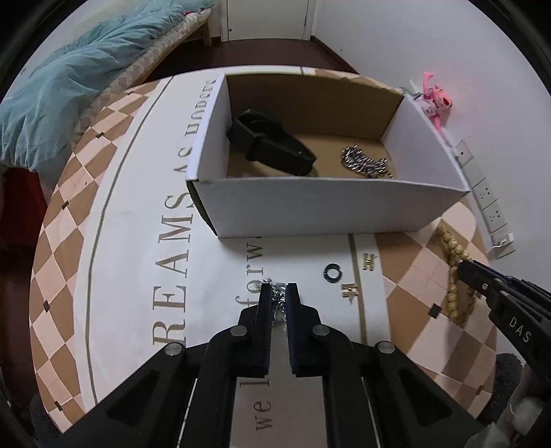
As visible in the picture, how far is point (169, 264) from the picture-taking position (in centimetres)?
14.3

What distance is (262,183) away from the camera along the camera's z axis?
0.306 feet

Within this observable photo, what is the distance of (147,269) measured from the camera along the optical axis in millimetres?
140

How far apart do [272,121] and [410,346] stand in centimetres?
22.0

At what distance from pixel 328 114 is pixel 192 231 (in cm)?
16.6

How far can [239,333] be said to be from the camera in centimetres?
7.0

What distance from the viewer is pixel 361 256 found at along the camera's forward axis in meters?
0.155

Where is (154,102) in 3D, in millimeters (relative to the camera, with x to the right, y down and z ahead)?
(-181, -195, 230)

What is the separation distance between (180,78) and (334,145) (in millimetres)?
291

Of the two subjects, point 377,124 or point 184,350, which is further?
point 377,124

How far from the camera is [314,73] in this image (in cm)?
27.6

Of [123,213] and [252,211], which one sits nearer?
[252,211]

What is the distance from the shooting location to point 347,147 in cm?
19.1

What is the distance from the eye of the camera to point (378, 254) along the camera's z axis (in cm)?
15.6

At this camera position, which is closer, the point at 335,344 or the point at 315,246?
the point at 335,344

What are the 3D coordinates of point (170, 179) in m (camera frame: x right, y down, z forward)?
(-0.098, -0.050, 0.173)

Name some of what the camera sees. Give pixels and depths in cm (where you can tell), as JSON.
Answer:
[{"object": "tablecloth", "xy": [138, 276], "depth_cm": 13.7}, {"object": "small silver chain", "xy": [277, 296]}]

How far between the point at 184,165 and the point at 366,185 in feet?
0.531
